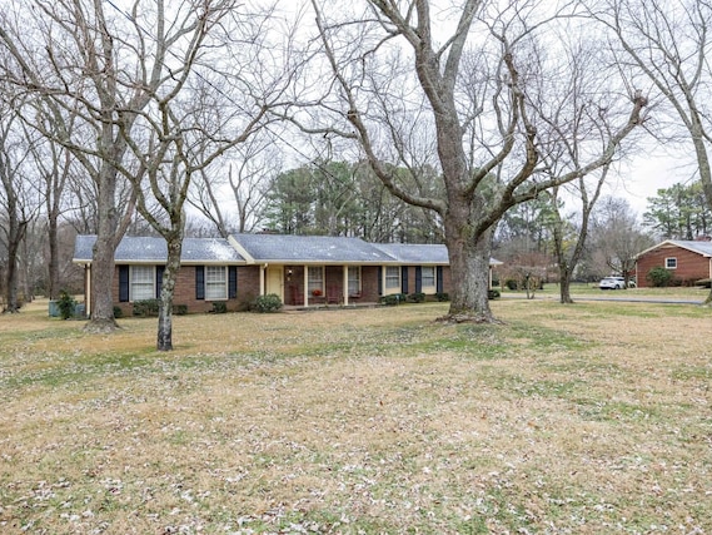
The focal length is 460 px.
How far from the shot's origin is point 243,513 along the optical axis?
10.0 ft

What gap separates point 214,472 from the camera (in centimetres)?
364

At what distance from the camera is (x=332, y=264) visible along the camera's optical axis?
21511mm

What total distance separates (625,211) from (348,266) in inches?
1412

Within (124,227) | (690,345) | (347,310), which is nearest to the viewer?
(690,345)

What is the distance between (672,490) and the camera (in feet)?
10.9

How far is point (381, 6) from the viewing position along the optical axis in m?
10.8

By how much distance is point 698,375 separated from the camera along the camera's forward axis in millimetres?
6654

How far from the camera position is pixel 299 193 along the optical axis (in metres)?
33.4

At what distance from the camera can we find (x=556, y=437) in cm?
434

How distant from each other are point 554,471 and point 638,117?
329 inches

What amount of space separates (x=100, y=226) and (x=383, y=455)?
40.3ft

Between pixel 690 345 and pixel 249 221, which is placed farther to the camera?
pixel 249 221

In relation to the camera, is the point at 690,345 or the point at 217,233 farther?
the point at 217,233

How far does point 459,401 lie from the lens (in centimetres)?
557

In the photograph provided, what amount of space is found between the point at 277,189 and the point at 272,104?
24670mm

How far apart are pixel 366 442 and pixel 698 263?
35874 millimetres

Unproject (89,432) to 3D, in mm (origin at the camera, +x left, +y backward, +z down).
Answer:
(2679, -4579, 1660)

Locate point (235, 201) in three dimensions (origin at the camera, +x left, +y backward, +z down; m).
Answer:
(8.20, -31.30, -4.52)

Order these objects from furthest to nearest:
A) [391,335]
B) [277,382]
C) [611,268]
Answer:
[611,268], [391,335], [277,382]

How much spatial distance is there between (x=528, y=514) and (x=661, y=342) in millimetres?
8154

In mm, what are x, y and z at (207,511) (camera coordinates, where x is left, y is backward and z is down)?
(995, -3059, 1628)

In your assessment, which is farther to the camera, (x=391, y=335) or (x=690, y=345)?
(x=391, y=335)
